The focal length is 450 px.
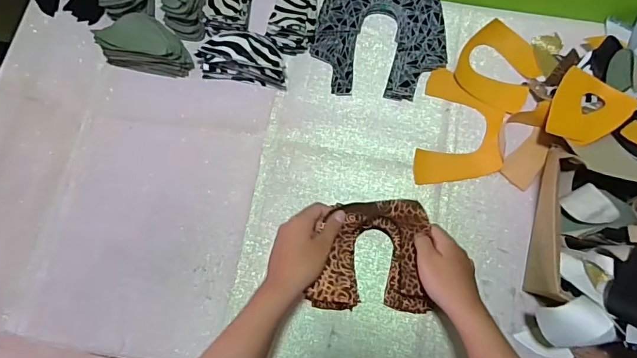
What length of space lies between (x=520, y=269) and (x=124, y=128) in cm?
60.2

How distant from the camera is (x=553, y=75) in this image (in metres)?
0.63

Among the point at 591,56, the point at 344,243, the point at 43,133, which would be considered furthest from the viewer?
the point at 43,133

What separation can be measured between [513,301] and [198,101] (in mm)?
527

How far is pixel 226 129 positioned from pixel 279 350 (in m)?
0.32

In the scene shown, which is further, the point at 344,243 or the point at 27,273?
the point at 27,273

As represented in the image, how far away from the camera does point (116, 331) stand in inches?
23.71

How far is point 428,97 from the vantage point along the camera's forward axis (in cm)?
65.8

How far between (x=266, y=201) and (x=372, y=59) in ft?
0.89

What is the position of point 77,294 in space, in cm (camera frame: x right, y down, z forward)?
(-32.5, 15.6, 62.8)

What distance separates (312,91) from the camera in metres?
0.67

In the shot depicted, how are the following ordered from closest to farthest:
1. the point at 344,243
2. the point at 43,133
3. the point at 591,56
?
the point at 344,243 → the point at 591,56 → the point at 43,133

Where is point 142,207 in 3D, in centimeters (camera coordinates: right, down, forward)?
(-24.8, 4.0, 64.7)

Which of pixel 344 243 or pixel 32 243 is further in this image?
pixel 32 243

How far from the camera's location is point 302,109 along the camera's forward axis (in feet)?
2.17

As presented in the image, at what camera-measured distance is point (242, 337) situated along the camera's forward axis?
0.45 m

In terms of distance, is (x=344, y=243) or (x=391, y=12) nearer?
(x=344, y=243)

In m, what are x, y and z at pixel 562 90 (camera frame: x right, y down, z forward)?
(0.330, -0.119, 0.583)

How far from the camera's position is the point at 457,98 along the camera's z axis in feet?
2.15

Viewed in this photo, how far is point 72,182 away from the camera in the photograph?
666 mm

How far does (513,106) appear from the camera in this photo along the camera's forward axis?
0.64 metres

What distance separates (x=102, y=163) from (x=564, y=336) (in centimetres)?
64.4

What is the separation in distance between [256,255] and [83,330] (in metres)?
0.24
